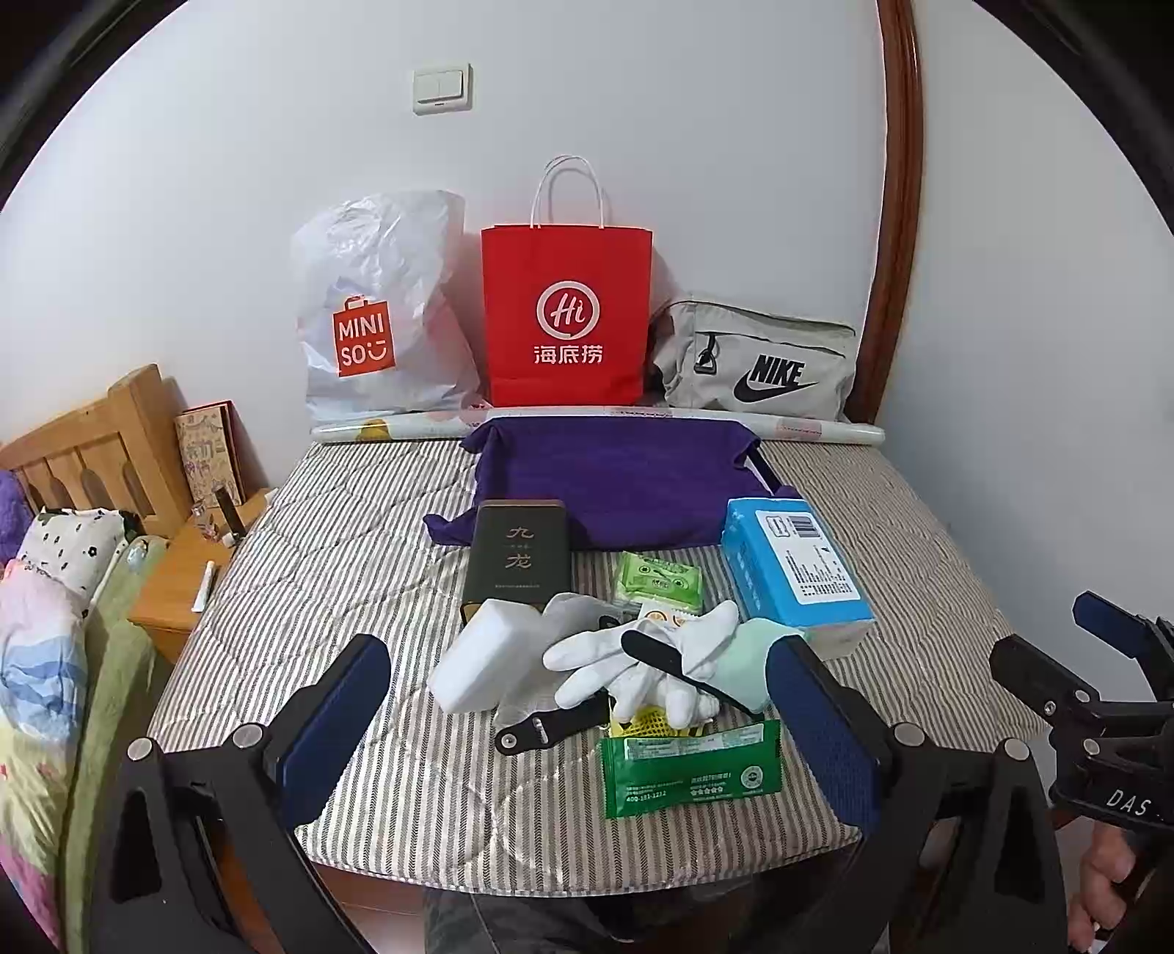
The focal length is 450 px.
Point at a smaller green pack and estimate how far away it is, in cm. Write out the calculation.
Pixel: (642, 577)
Endpoints: (616, 575), (701, 588)
Span in the image = √((701 − 616)² + (588 − 575)²) = 86 px
Actual span ≈ 7.5 cm
Distance from the camera = focal length × actual span / span in the image = 450 × 7.5 / 86 = 39.2 cm
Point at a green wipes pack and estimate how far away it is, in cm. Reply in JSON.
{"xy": [735, 763], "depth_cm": 25.5}
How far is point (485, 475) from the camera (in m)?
0.47
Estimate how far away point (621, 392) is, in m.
0.65
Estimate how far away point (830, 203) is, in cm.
57.1
